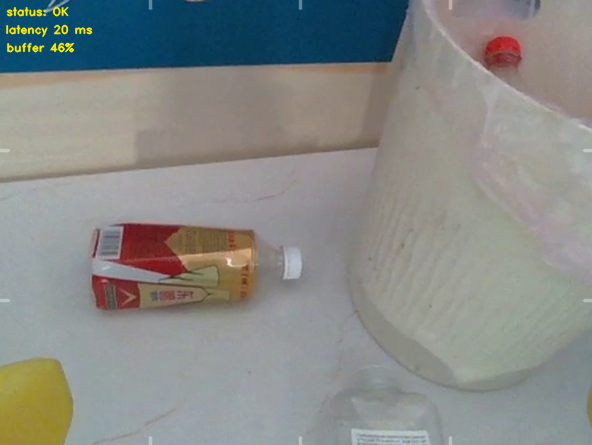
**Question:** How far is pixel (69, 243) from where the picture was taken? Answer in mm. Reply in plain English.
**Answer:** Pixel (69, 243) is at a depth of 518 mm.

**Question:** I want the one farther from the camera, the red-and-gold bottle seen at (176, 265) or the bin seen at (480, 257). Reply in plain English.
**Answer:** Comparing the bin seen at (480, 257) and the red-and-gold bottle seen at (176, 265), the more distant object is the red-and-gold bottle.

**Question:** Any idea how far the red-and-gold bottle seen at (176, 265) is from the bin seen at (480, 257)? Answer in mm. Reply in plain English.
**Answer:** The straight-line distance between the red-and-gold bottle seen at (176, 265) and the bin seen at (480, 257) is 246 mm.

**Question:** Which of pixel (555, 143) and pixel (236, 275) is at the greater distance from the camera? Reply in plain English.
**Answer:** Measured from the camera, the farther of pixel (555, 143) and pixel (236, 275) is pixel (236, 275).

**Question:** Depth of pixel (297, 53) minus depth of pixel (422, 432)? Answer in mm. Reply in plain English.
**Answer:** How much farther pixel (297, 53) is than pixel (422, 432) from the camera: 159 mm.

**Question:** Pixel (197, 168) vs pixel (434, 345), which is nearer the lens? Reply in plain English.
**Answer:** Of pixel (197, 168) and pixel (434, 345), the camera is closer to pixel (434, 345).

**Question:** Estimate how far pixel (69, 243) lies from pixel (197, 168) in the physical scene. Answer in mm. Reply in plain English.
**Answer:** Taking depth into account, pixel (197, 168) and pixel (69, 243) are 163 mm apart.

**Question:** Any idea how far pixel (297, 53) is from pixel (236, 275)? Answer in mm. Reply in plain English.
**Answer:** Pixel (297, 53) and pixel (236, 275) are 249 mm apart.

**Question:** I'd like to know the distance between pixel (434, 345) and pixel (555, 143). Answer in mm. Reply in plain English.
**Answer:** The direct distance between pixel (434, 345) and pixel (555, 143) works out to 232 mm.

